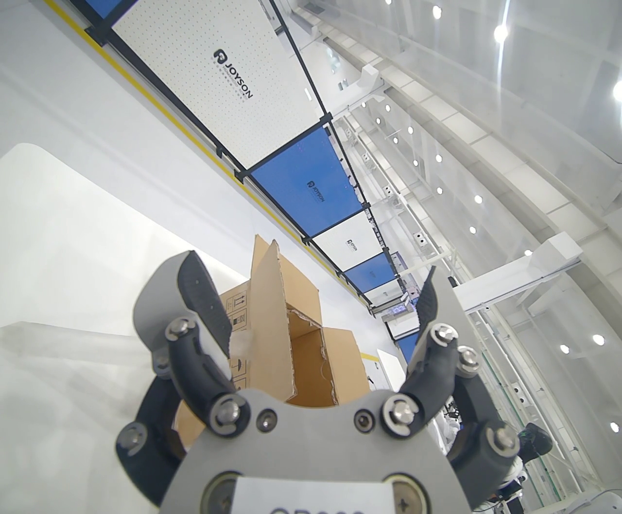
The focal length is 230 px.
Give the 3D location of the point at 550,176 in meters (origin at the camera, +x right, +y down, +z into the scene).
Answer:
(6.457, -2.240, 5.929)

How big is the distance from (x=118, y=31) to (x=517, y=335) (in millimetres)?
10505

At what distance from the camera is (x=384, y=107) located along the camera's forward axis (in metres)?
9.25

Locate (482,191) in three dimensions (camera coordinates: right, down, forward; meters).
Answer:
(5.448, -2.168, 7.429)

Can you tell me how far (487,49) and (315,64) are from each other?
5711mm

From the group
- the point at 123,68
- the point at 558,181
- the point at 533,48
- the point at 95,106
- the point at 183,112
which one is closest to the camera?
the point at 95,106

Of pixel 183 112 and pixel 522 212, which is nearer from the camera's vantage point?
pixel 183 112

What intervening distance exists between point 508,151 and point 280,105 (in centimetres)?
781.4

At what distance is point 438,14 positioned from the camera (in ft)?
20.18

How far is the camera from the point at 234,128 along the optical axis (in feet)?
7.02

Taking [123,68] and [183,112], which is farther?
[183,112]

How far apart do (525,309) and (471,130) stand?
19.904 ft

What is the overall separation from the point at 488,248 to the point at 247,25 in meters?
8.82

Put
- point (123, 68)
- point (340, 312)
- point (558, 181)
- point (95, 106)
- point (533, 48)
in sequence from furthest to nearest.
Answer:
point (558, 181) → point (533, 48) → point (340, 312) → point (123, 68) → point (95, 106)

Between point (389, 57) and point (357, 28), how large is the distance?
187.1cm

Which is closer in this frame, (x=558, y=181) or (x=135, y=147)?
(x=135, y=147)

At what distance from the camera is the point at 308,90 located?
2077 mm

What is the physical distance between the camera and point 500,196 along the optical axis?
7.09 meters

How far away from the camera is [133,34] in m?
1.45

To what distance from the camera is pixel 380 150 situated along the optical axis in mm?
9224

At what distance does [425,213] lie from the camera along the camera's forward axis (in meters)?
8.52

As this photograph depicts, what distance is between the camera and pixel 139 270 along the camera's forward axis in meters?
0.42

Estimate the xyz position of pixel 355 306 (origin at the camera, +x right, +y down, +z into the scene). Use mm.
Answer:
(822, 1014, 4802)
